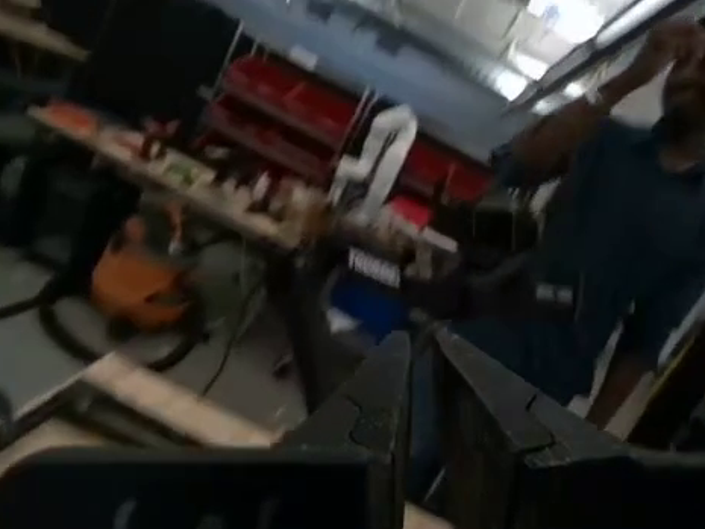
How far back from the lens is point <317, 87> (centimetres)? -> 430.4 centimetres
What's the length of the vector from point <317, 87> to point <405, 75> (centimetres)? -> 85.2 centimetres
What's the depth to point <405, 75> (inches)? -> 178.4 inches
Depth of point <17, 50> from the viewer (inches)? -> 135.4 inches
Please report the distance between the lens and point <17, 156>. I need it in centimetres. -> 265.2 centimetres
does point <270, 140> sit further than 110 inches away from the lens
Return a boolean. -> true
